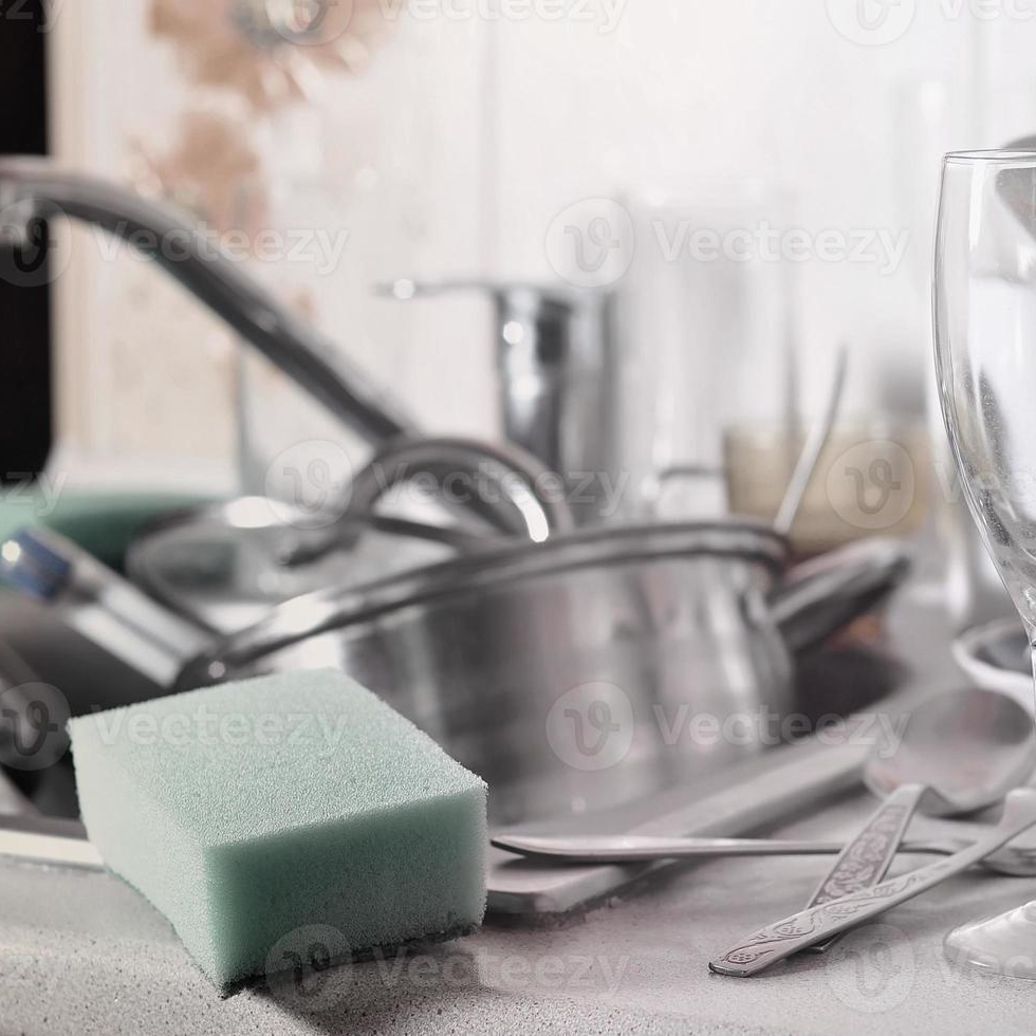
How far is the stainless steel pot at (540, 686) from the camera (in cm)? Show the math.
Endpoints: (177, 682), (908, 563)
True size ≈ 20.6 cm
Apparent size = √((908 − 177)² + (682 − 563)²) = 741 px
Focal length ≈ 3940 px
Depth = focal length × true size ÷ apparent size = 3940 × 20.6 ÷ 741 = 109.5 cm
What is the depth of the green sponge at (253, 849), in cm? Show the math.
Endpoints: (102, 862), (477, 775)
True size ≈ 9.0 cm
Apparent size = √((477 − 102)² + (862 − 775)²) = 385 px
Depth = focal length × true size ÷ apparent size = 3940 × 9.0 ÷ 385 = 92.1 cm
